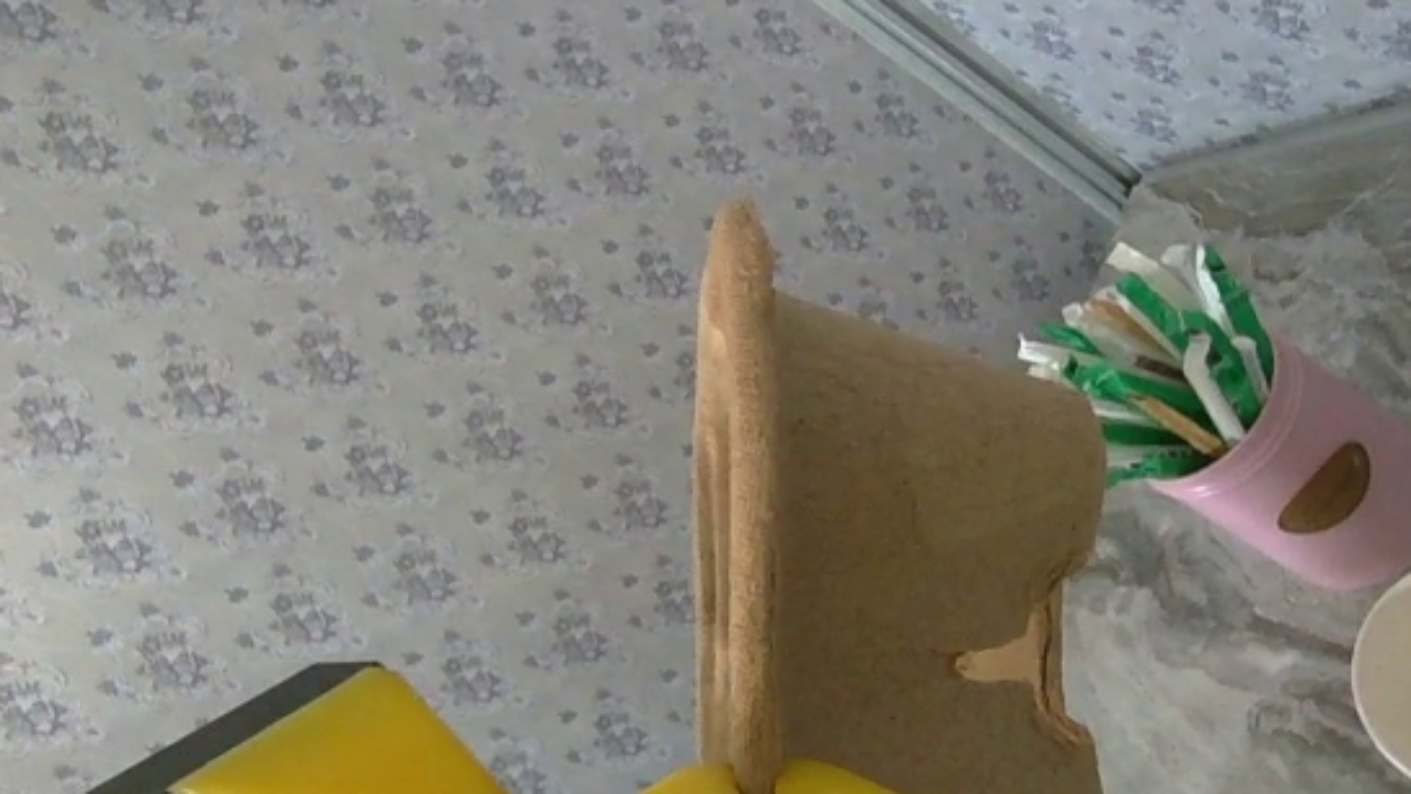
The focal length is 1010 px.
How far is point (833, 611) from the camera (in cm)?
10.2
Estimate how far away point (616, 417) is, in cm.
80.1
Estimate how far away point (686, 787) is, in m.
0.09
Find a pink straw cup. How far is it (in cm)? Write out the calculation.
Position in the image: (1327, 487)
Endpoints: (1264, 552), (1366, 400)
Span in pixels = √((1366 − 1264)² + (552 − 400)²) = 183 px
Physical span ≈ 9.7 cm
Distance = focal length × physical span / span in pixels = 1010 × 9.7 / 183 = 53.5 cm
